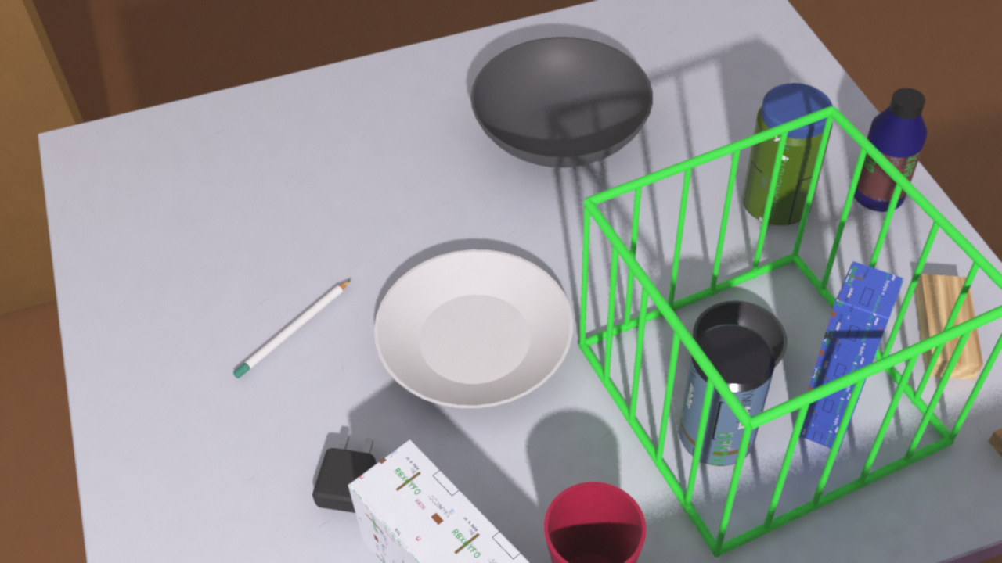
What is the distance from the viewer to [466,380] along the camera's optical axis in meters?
1.048

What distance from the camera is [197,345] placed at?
108.8cm

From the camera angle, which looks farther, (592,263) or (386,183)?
(386,183)

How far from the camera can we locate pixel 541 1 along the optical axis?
2.755m

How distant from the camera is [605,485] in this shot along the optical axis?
0.871 metres

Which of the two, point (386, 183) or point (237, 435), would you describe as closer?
point (237, 435)

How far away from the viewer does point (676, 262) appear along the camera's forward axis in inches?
40.74

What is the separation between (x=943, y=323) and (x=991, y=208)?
4.535 ft

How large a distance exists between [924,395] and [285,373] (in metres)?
0.579

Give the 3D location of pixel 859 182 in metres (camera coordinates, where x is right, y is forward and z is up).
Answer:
(0.363, 1.161, 0.100)

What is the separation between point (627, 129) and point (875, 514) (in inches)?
18.99

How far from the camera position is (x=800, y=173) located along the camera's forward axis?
1.095 metres

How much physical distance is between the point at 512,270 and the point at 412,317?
10.7 cm

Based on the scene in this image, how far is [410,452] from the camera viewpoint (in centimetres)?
89.4

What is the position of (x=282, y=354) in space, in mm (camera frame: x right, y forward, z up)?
(-205, 1078, -69)

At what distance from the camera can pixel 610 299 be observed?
94.4 centimetres

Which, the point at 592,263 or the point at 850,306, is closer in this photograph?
the point at 850,306

